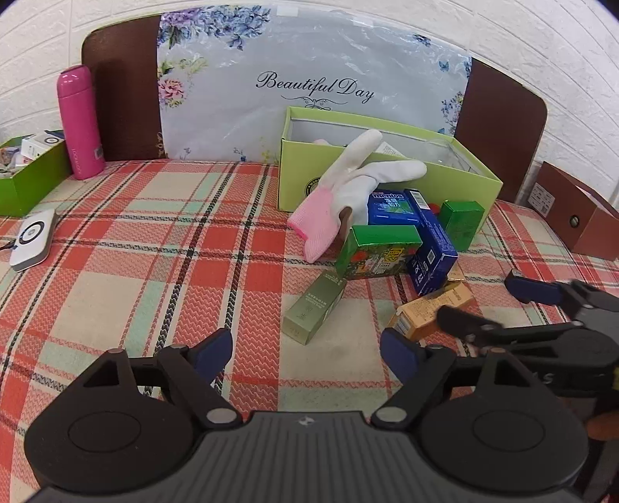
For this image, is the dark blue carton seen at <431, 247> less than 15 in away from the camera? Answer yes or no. yes
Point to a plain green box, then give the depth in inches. <460, 224>, 11 in
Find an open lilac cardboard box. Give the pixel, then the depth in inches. not in view
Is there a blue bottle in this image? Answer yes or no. no
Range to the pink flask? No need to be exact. 12 in
